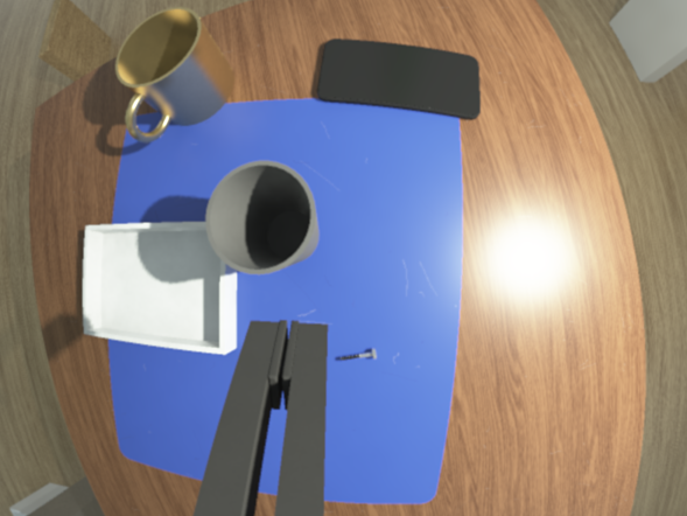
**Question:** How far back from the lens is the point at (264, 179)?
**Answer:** About 22.6 cm.

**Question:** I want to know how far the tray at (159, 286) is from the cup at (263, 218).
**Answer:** My estimate is 13.1 cm.

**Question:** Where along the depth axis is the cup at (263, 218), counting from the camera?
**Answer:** 28.3 cm, roughly.

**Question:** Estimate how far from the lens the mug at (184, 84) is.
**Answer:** Estimated at 25.0 cm.

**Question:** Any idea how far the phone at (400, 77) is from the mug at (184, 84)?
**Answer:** Close to 19.9 cm.

